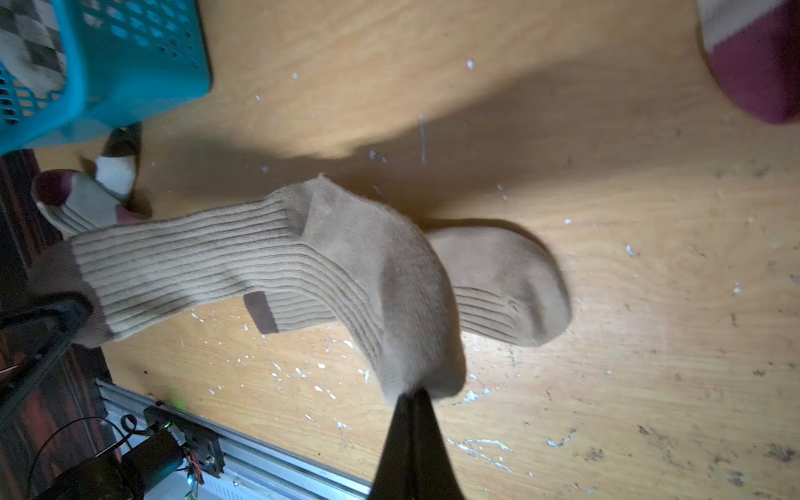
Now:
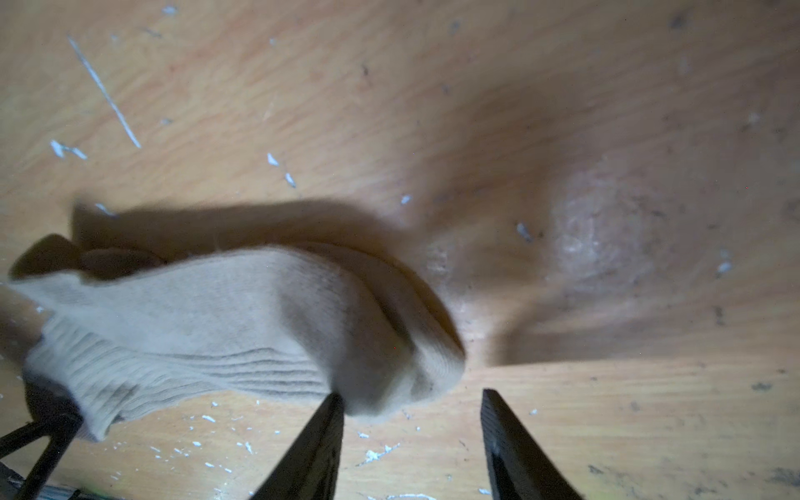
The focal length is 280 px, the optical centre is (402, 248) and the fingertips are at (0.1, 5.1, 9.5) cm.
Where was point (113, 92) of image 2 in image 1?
[427, 139]
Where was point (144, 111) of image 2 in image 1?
[439, 150]
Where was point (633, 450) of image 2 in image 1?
[673, 415]
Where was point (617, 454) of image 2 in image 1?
[661, 417]
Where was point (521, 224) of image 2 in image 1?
[629, 246]
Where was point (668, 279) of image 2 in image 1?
[706, 292]
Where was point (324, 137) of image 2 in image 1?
[534, 182]
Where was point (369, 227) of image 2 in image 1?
[541, 231]
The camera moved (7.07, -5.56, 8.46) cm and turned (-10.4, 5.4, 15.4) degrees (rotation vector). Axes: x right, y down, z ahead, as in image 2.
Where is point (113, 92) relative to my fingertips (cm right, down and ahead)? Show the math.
Same point in image 1: (427, 139)
Lens distortion: small
Corrected for the turn = (427, 139) rotated by (10.4, -5.4, -15.4) degrees = (362, 76)
Shift in x = 362 - 113 = 249 px
Pixels from centre = 362 - 402 = -40 px
Depth = (focal length * move right - pixels from centre * move ahead) / shift = (280 * 7.07 - (-40) * 8.46) / 249 = (1979.6 - (-338.4)) / 249 = 2318 / 249 = 9.3 cm
Right of the camera ~ -9.7 cm
Down from the camera ~ -4.9 cm
Offset = (right, down, depth) - fingertips = (-9.7, -4.9, 9.3) - (0.1, 5.1, 9.5) = (-9.8, -10.0, -0.2) cm
Would the fingertips close on that exact spot? no
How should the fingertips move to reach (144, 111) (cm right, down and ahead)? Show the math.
Same point in image 1: (439, 150)
Lens distortion: small
Corrected for the turn = (439, 150) rotated by (10.4, -5.4, -15.4) degrees = (378, 86)
Shift in x = 378 - 144 = 234 px
Pixels from centre = 378 - 402 = -24 px
Depth = (focal length * move right - pixels from centre * move ahead) / shift = (280 * 7.07 - (-24) * 8.46) / 234 = (1979.6 - (-203.04)) / 234 = 2182.64 / 234 = 9.3 cm
Right of the camera ~ -8.6 cm
Down from the camera ~ -4.3 cm
Offset = (right, down, depth) - fingertips = (-8.6, -4.3, 9.3) - (0.1, 5.1, 9.5) = (-8.7, -9.4, -0.2) cm
Would the fingertips close on that exact spot? no
